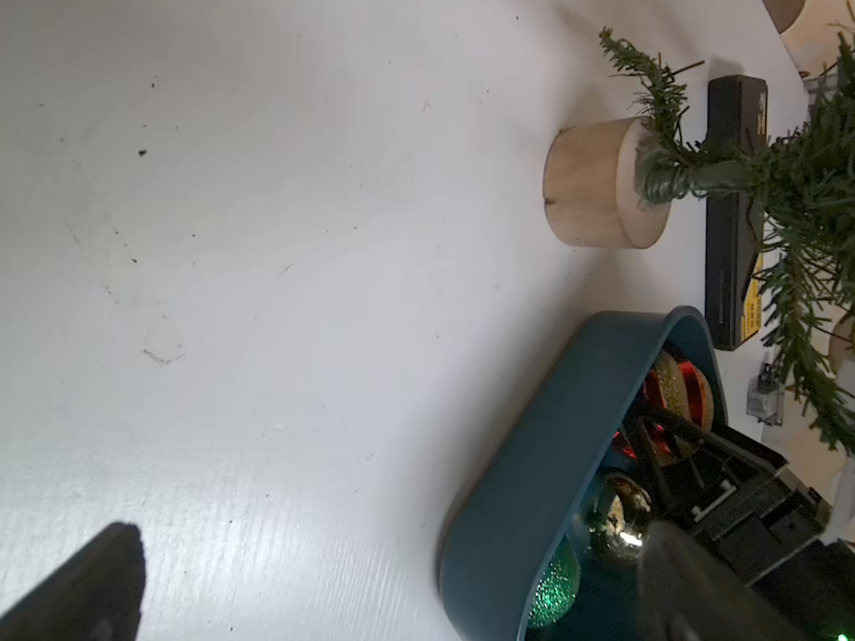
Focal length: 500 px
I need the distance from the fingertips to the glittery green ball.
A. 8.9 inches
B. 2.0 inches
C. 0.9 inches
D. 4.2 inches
A.
